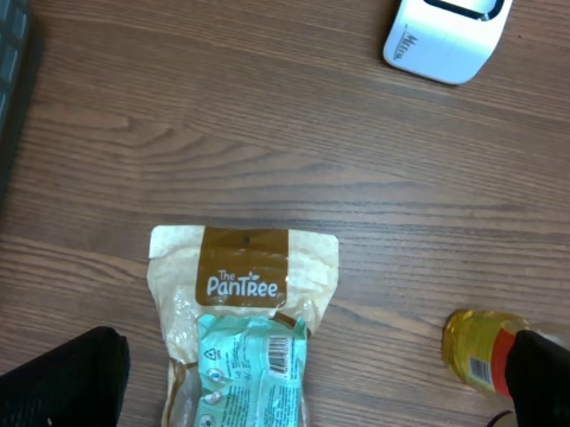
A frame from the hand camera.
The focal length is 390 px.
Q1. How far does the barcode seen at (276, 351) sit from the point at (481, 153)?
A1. About 265 mm.

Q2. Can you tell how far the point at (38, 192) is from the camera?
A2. 344 mm.

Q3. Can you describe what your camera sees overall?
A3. I'm looking down at a brown wood-grain surface, with dark gripper fingers at the lower left and right edges. A pouch with a brown label and a teal packet overlapping it are near the bottom, and a shiny yellow and red package is at the lower right. Part of a white device is at the top, and a dark grey object shows at the left edge.

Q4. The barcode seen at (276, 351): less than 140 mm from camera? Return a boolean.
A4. False

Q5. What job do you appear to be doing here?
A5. Picking up or sorting packaged items

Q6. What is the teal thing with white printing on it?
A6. It's a small plastic packet with a barcode on it.

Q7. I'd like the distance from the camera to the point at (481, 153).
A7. Roughly 360 mm.

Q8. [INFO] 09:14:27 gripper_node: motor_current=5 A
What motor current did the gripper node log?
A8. 5 A

